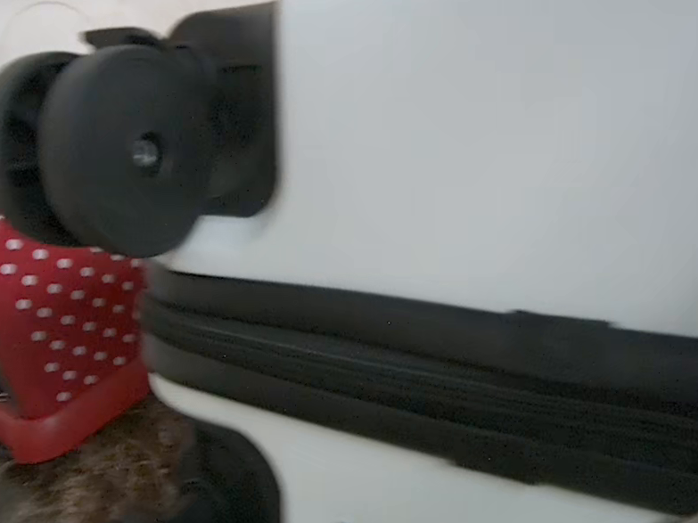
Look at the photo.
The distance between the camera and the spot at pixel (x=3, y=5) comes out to 50.0 cm.
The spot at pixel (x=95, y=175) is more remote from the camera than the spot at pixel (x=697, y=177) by 3.6 cm.
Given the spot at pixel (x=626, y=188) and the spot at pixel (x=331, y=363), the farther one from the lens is the spot at pixel (x=331, y=363).
